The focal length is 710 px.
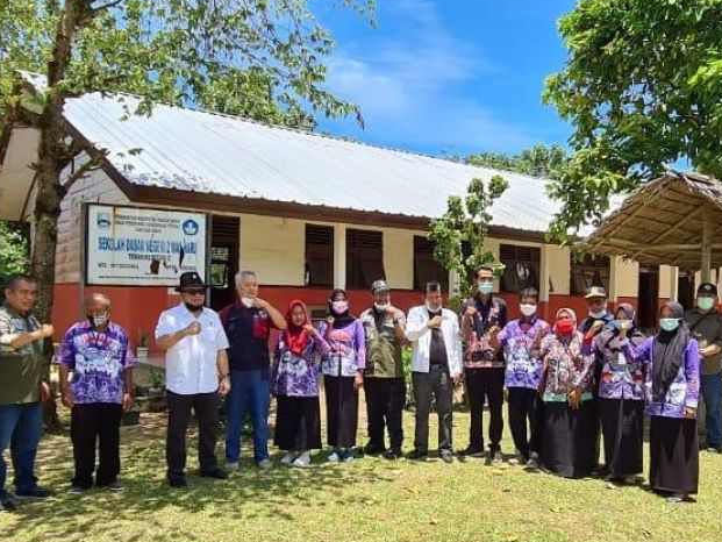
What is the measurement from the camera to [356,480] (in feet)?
20.0

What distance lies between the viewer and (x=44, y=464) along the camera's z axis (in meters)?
6.49

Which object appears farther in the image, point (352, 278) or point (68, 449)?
point (352, 278)

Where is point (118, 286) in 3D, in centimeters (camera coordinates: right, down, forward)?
(-354, 25, 1040)

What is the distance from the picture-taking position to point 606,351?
20.8 feet

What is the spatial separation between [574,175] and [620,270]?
31.2 ft

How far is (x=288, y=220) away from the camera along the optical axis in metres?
13.4

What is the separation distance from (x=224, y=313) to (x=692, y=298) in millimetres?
18959

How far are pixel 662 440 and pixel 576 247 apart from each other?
5.90m

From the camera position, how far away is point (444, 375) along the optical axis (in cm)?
695

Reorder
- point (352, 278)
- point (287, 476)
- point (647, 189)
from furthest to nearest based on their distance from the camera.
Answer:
point (352, 278), point (647, 189), point (287, 476)

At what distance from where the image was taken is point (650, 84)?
11.0 m

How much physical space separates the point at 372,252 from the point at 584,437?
339 inches

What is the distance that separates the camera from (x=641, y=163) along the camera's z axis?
1091 centimetres

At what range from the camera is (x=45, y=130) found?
7.93 meters

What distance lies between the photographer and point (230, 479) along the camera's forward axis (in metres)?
6.02

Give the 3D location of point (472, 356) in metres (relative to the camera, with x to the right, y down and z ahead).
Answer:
(1.10, 0.86, 7.00)

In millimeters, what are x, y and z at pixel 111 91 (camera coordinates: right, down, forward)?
(-2619, -1852, 7694)

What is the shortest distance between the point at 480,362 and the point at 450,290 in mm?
5551

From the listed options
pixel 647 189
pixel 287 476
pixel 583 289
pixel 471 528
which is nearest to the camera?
pixel 471 528

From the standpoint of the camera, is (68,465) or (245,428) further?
(245,428)

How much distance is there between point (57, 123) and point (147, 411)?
3796 millimetres
